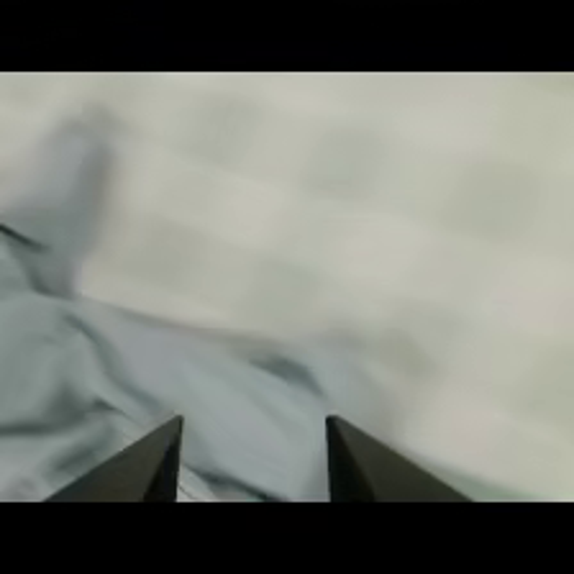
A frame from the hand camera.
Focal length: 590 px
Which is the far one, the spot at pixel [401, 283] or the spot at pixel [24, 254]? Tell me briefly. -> The farther one is the spot at pixel [24, 254].
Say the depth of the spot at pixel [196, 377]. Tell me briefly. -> I'd estimate 34.8 cm.
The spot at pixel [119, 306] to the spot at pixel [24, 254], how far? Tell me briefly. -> My estimate is 7.5 cm.
